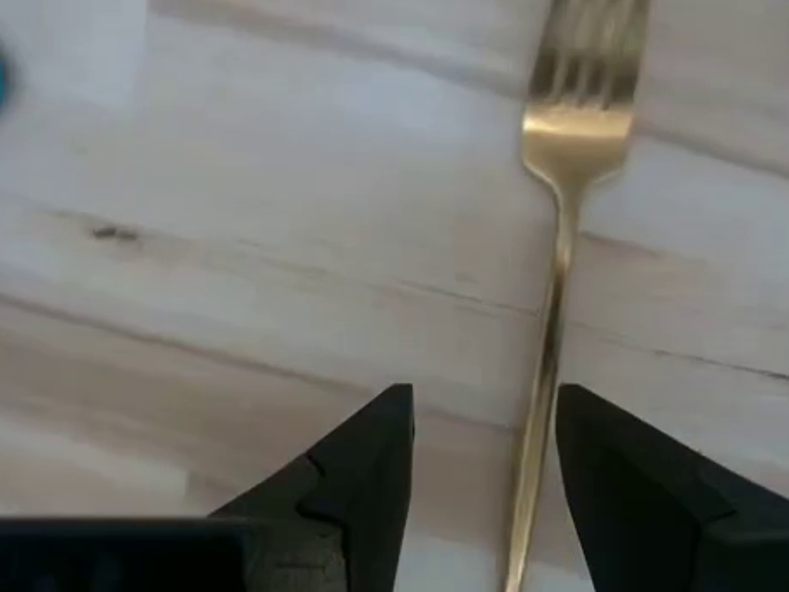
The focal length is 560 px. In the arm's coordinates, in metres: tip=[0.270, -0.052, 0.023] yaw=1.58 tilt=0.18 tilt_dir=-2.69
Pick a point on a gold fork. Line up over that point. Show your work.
Gold fork: pixel (560, 242)
Going straight down, the gripper lands at: (489, 362)
Gap right in the picture ≈ 0.016 m
Gap up in the picture ≈ 0.030 m
Picture right, in the arm's axes = (cos(yaw), sin(yaw)) = (cos(1.58), sin(1.58)) = (-0.009, 1.000)
Picture up, in the arm's axes = (-sin(yaw), cos(yaw)) = (-1.000, -0.009)
Move = gap right × picture right + gap up × picture up = 0.016 × (-0.009, 1.000) + 0.030 × (-1.000, -0.009) = (-0.030, 0.016) m
Target = tip + move = (0.270, -0.052) + (-0.030, 0.016) = (0.240, -0.036) m
Length of the move = √((-0.030)² + 0.016²) = 0.034 m
Lined up before moving (within 0.02 m)? 0.034 ≥ 0.02, so no
